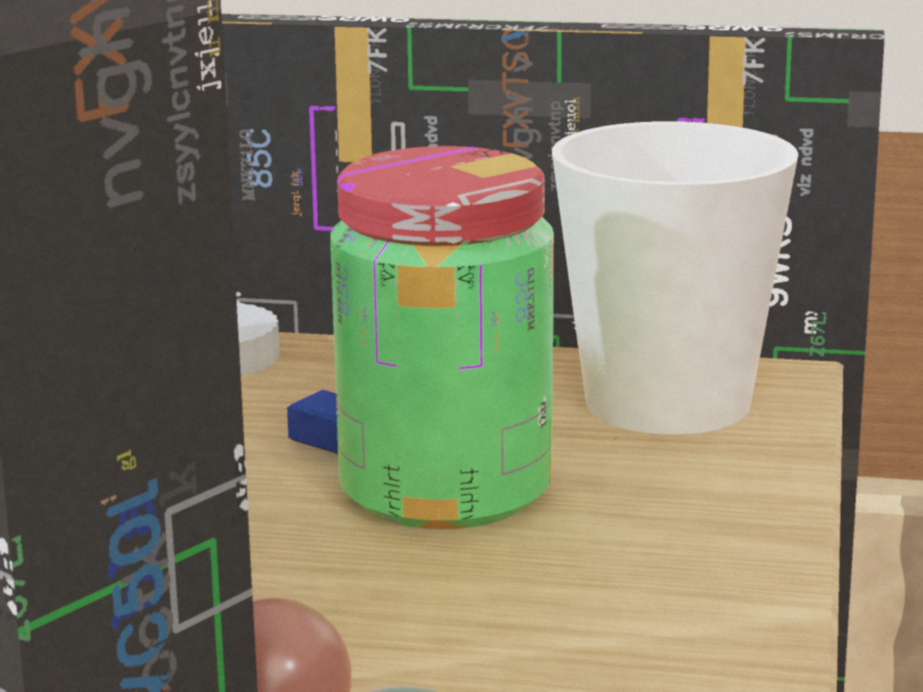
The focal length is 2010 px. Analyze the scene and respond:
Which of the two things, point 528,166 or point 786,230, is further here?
point 786,230

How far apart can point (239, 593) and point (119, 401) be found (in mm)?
66

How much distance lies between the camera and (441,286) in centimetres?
60.0

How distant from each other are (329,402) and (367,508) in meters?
0.07

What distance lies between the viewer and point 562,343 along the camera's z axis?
0.87 metres

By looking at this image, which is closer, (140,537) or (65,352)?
(65,352)

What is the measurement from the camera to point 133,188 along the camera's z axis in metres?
0.41

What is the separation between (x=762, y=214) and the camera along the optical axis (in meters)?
0.68

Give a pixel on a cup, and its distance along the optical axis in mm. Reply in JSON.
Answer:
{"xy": [671, 267], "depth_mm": 674}

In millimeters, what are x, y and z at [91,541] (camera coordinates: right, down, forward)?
(-79, 42, 428)

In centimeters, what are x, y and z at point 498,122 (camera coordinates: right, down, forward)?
(1.6, -9.4, 84.5)

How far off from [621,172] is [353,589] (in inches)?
8.50

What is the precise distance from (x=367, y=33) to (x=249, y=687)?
0.42 m

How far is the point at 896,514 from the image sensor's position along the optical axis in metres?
1.81

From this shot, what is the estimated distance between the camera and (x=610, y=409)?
71.1 centimetres

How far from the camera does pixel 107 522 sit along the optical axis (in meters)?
0.43

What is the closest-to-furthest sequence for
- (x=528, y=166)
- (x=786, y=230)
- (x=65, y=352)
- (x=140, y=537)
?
1. (x=65, y=352)
2. (x=140, y=537)
3. (x=528, y=166)
4. (x=786, y=230)

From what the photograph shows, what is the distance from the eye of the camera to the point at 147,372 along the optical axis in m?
0.43
